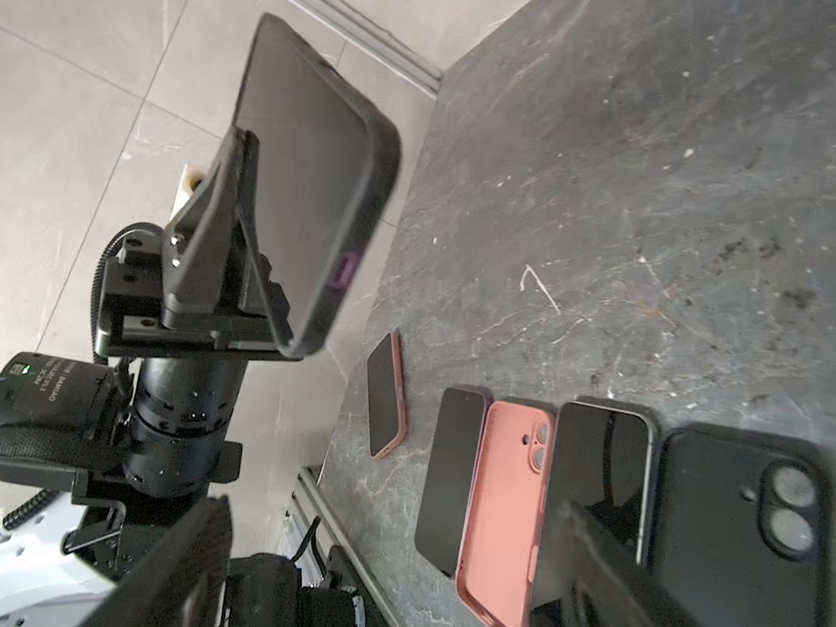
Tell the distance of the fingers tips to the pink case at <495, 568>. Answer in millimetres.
296 millimetres
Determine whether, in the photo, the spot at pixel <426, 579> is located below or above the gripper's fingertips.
below
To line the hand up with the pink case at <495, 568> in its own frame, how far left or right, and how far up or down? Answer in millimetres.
84 millimetres to the right, 249 millimetres down
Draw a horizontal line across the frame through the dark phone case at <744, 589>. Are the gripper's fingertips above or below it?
above
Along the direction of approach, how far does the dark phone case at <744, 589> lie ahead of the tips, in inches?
2.2 inches
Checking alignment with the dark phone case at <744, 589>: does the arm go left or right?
right
